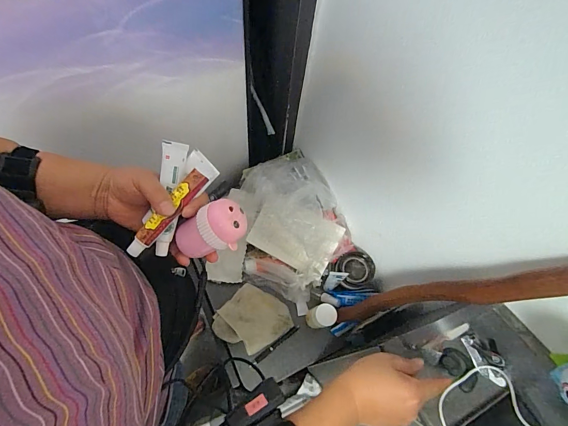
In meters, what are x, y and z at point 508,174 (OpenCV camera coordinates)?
(0.440, -0.076, 0.672)

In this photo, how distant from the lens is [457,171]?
725mm

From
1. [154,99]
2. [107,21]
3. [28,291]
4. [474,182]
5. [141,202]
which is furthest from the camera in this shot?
[474,182]

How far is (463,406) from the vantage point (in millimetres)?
454

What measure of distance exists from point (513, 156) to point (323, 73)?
1.340 feet

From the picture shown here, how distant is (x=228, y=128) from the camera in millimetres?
645

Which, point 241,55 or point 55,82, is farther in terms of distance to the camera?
point 241,55

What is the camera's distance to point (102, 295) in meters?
0.268

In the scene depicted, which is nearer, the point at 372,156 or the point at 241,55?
the point at 241,55

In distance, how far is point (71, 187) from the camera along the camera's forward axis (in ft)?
1.122

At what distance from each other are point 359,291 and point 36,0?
0.740 metres

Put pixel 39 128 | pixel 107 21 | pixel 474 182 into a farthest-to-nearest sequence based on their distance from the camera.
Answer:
pixel 474 182
pixel 39 128
pixel 107 21

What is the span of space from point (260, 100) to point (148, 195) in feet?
1.788

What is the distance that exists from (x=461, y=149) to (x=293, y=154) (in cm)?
38.7

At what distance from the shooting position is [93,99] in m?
0.502

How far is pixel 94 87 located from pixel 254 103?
0.390m

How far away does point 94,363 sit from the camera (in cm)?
21.2

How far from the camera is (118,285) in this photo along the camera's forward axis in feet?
0.992

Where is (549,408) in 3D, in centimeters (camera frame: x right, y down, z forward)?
(32.4, 24.0, 42.3)

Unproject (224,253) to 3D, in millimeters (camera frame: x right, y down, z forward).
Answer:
(-149, 99, 785)

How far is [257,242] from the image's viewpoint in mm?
796

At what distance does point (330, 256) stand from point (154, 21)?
55.1 centimetres

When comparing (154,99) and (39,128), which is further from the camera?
(154,99)
